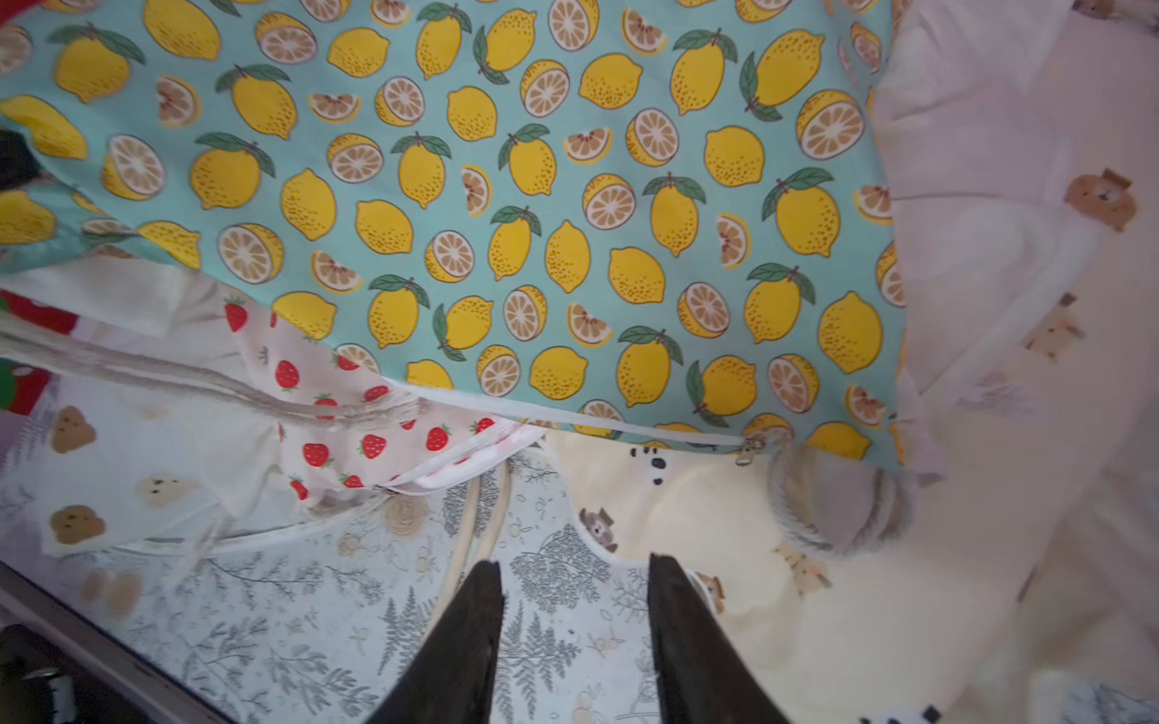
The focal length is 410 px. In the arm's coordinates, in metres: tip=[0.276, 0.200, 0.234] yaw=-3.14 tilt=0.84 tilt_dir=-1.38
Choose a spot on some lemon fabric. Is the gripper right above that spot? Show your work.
Lemon fabric: pixel (561, 200)
Spot straight below the gripper: (628, 547)
Gap right in the picture ≈ -0.013 m
Gap up in the picture ≈ 0.128 m
Picture right, in the arm's axes = (cos(yaw), sin(yaw)) = (cos(-3.14), sin(-3.14)) = (-1.000, -0.002)
Picture up, in the arm's axes = (-sin(yaw), cos(yaw)) = (0.002, -1.000)
Move = gap right × picture right + gap up × picture up = -0.013 × (-1.000, -0.002) + 0.128 × (0.002, -1.000) = (0.013, -0.128) m
Goal = tip + move = (0.276, 0.200) + (0.013, -0.128) = (0.289, 0.072) m
Length of the move = √(0.013² + (-0.128)²) = 0.129 m
Lined up (within 0.02 m)? 0.129 ≥ 0.02, so no
